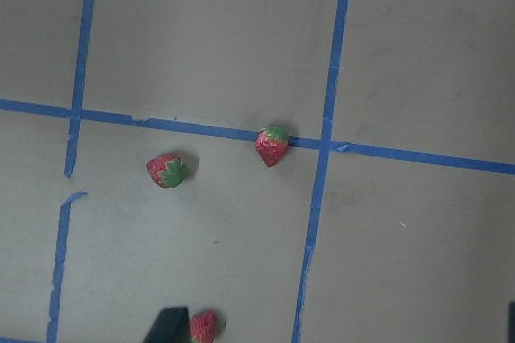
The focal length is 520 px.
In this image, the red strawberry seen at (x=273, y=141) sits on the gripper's left.
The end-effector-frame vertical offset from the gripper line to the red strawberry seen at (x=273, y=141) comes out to 1.2 cm up.
